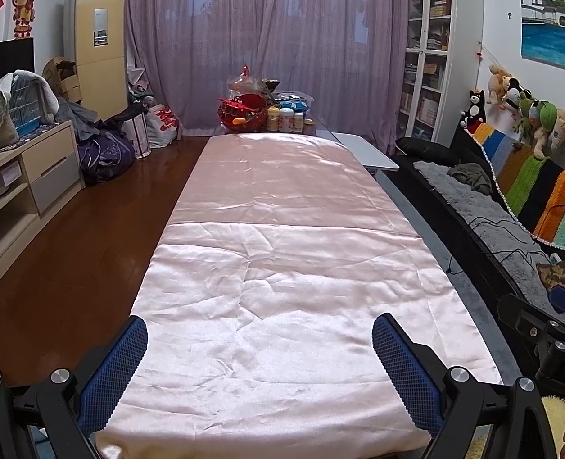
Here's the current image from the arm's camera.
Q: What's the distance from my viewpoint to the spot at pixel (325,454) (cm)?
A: The spot at pixel (325,454) sits about 21.4 cm away.
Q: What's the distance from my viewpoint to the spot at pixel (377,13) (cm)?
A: The spot at pixel (377,13) sits about 180.7 cm away.
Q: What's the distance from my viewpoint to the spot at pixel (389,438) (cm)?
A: The spot at pixel (389,438) sits about 22.3 cm away.
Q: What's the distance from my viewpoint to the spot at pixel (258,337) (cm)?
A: The spot at pixel (258,337) sits about 33.0 cm away.
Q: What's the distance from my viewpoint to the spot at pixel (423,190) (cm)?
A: The spot at pixel (423,190) sits about 140.4 cm away.
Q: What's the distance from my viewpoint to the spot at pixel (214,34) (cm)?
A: The spot at pixel (214,34) sits about 187.1 cm away.
